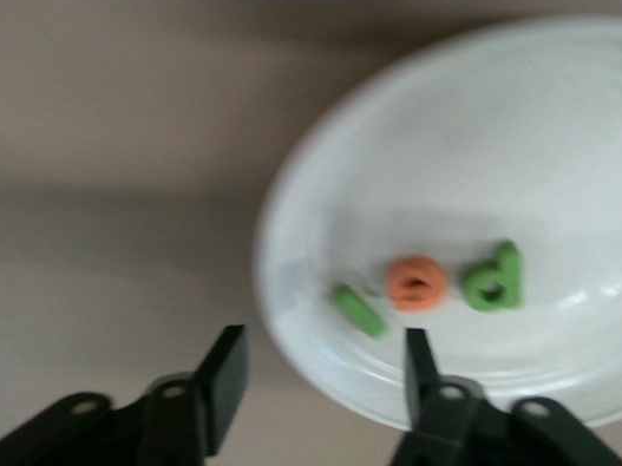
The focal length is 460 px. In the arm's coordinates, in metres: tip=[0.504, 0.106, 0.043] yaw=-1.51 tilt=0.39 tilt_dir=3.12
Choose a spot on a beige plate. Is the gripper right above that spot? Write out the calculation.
Beige plate: pixel (593, 136)
Spot straight below the gripper: (334, 282)
Gap right in the image ≈ 0.094 m
Gap up in the image ≈ 0.067 m
Image right, in the arm's axes = (cos(yaw), sin(yaw)) = (cos(-1.51), sin(-1.51)) = (0.061, -0.998)
Image up, in the arm's axes = (-sin(yaw), cos(yaw)) = (0.998, 0.061)
Move = gap right × image right + gap up × image up = 0.094 × (0.061, -0.998) + 0.067 × (0.998, 0.061) = (0.073, -0.090) m
Target = tip + move = (0.504, 0.106) + (0.073, -0.090) = (0.577, 0.016) m
Distance to move = √(0.073² + (-0.090)²) = 0.116 m
Lined up (within 0.02 m)? 0.116 ≥ 0.02, so no
